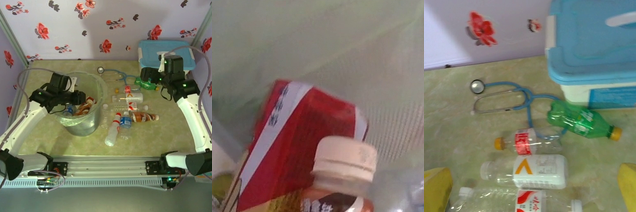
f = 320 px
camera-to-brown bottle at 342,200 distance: 15.1 centimeters
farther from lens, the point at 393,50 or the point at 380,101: the point at 380,101
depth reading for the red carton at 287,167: 17.3 centimeters
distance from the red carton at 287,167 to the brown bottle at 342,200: 3.7 centimeters
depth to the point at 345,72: 18.2 centimeters
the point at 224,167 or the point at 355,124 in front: the point at 355,124
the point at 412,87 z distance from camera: 15.8 centimeters
